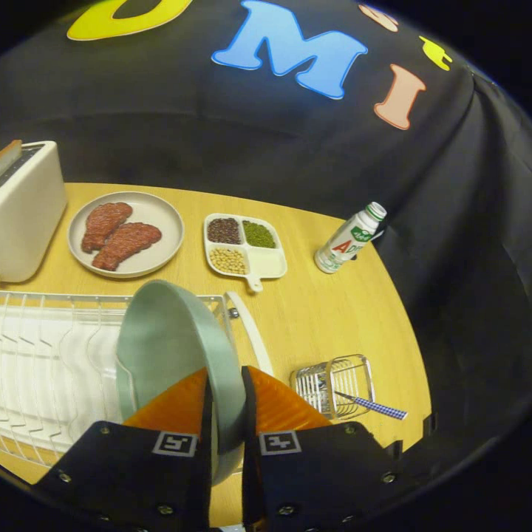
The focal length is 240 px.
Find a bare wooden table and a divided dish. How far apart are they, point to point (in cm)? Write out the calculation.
Bare wooden table: pixel (315, 318), depth ≈ 42.0 cm
Divided dish: pixel (244, 247), depth ≈ 44.5 cm
Gap in the image plane ≈ 19.6 cm
Depth gap = 44.5 - 42.0 = 2.5 cm
Distance = √(gap in the image plane² + depth gap²) = √(19.6² + 2.5²) = 19.8 cm
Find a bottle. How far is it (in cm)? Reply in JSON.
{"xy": [349, 239], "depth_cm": 41.9}
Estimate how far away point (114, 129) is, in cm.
39.0
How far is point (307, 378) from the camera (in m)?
0.300
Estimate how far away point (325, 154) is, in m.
0.570
